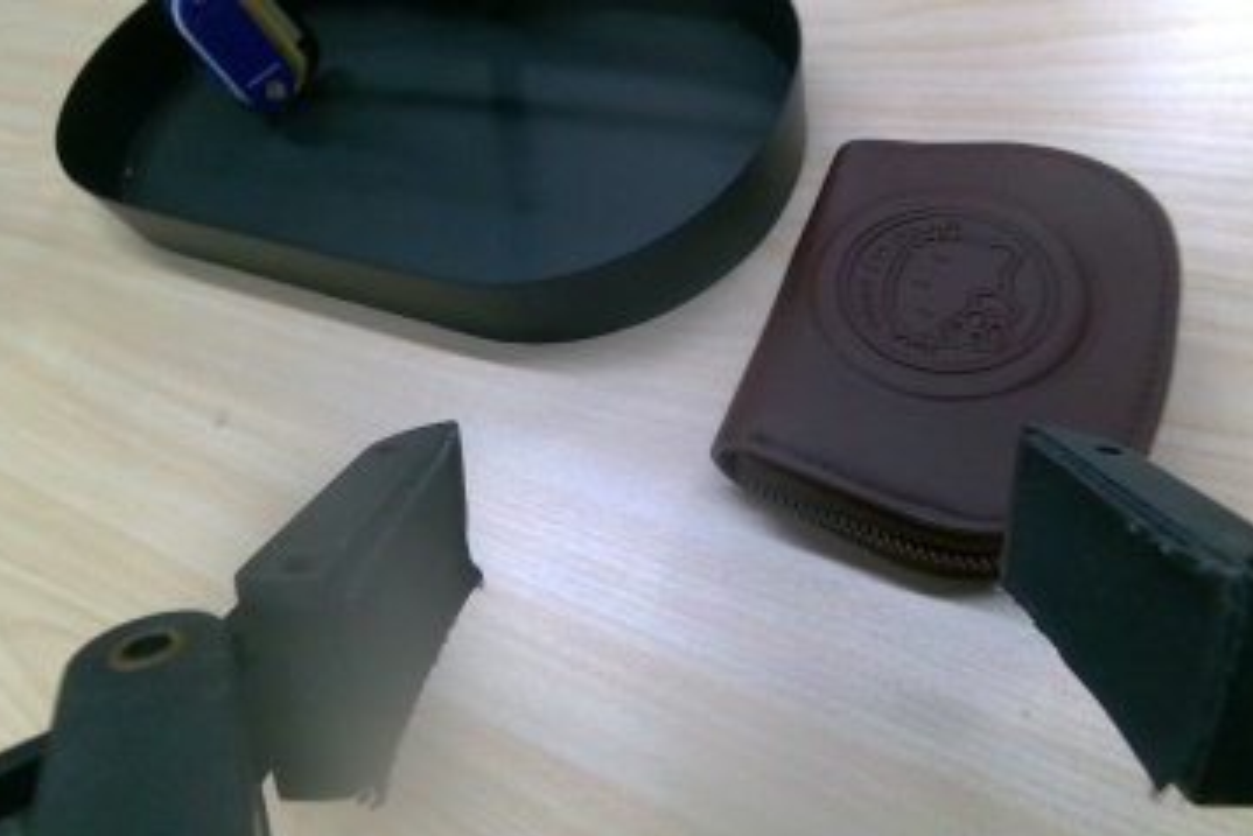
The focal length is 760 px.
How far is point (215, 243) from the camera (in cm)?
25.2
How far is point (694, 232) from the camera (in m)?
0.20
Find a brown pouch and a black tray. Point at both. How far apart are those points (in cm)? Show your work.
Brown pouch: pixel (974, 320), depth ≈ 16.9 cm
Black tray: pixel (523, 173), depth ≈ 26.0 cm
Offset in the image plane ≈ 13.3 cm
Depth offset = 26.0 − 16.9 = 9.1 cm
Straight-line distance = √(offset in the image plane² + depth offset²) = √(13.3² + 9.1²) = 16.1 cm
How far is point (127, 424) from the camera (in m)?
0.25
